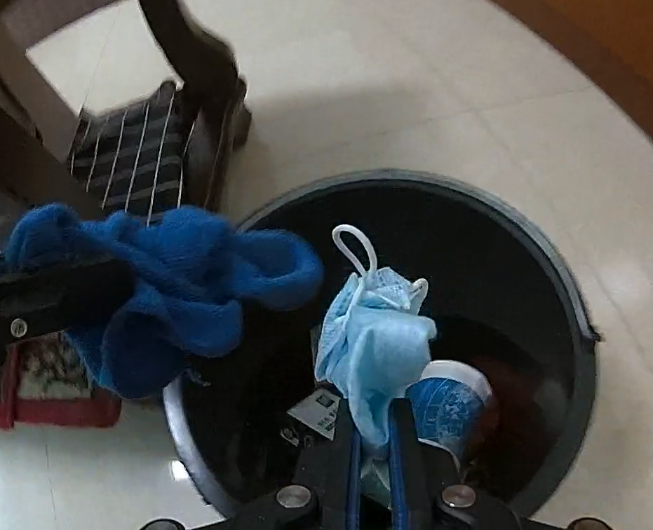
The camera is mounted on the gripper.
Operator: How far away does the spot at pixel column 149, row 47 sit from the point where this was shot? (Unit: centimeters) A rough figure will do. Format: JSON
Robot: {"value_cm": 105}
Operator: How far away does the spot at pixel column 306, row 321 sit from the point where this was shot? (Unit: centimeters) A rough figure will do. Format: JSON
Robot: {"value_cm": 37}
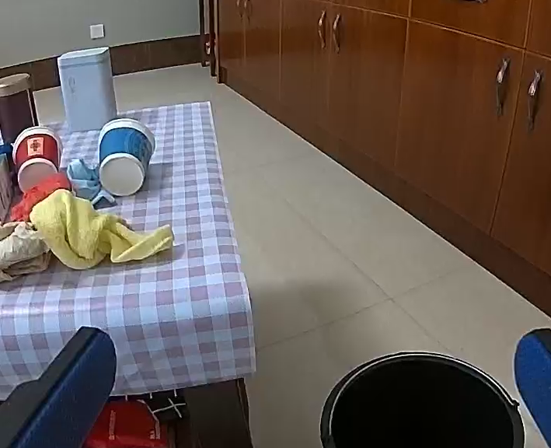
Operator: How far away does the spot at pixel column 532, row 50 sit from the point where this was shot? (Unit: centimeters) A rough figure will do. Format: JSON
Robot: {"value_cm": 82}
Operator: How far away does the spot at pixel column 158, row 348 sit from the point where this was shot? (Unit: centimeters) A rough figure will do. Format: JSON
Robot: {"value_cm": 39}
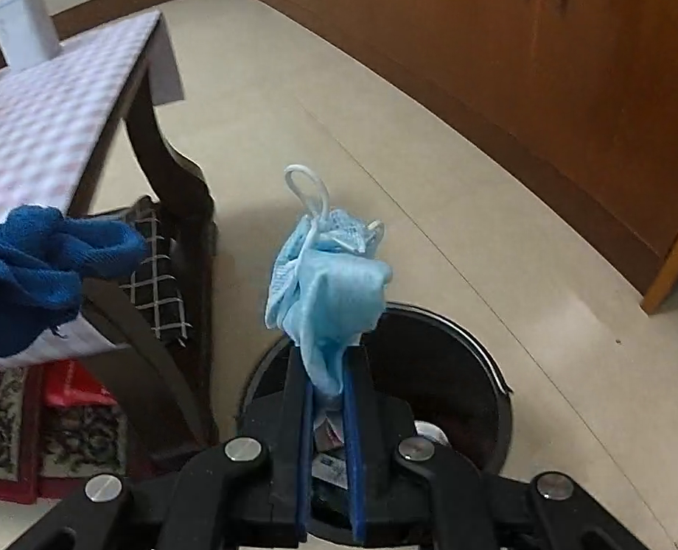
Operator: How far away does the spot at pixel column 459, row 369 sit from the point where this was shot? (Unit: centimeters) A rough figure will do. Format: JSON
Robot: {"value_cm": 45}
Operator: How far away does the spot at pixel column 125, row 367 sit from the point where this was shot? (Unit: centimeters) A rough figure will do. Format: JSON
Robot: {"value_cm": 40}
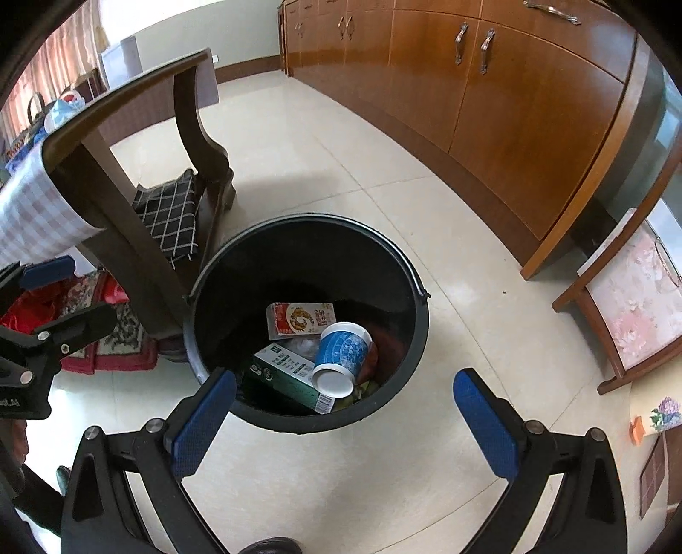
Operator: How far away does the spot at pixel column 309, row 233 sit from the point where this was shot? (Unit: centimeters) A rough figure will do. Format: JSON
Robot: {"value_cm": 32}
Operator: How far away does the spot at pixel column 303, row 330 sit from the point where this was shot? (Unit: centimeters) A rough figure will do. Format: JSON
Robot: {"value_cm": 38}
